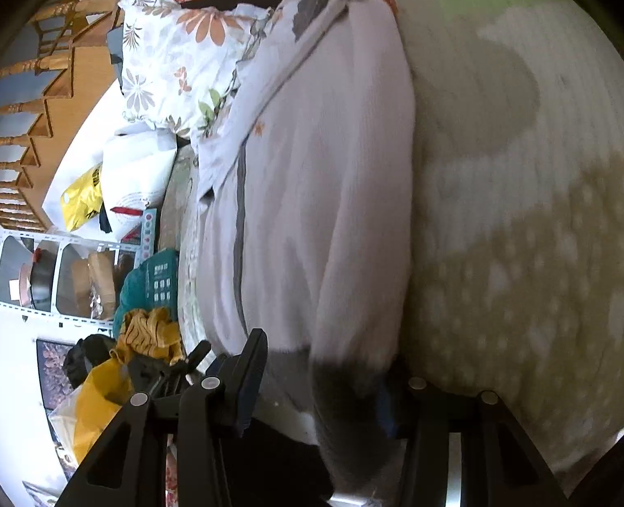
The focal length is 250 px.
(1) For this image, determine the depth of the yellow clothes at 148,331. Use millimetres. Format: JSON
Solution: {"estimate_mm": 599}
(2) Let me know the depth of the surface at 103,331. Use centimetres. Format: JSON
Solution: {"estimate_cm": 76.5}
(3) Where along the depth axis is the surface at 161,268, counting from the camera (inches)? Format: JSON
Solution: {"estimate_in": 25.4}
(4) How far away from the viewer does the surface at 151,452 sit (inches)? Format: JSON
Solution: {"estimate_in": 1.6}
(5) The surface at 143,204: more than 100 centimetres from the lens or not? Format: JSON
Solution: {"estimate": false}
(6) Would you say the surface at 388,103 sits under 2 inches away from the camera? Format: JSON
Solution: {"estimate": false}
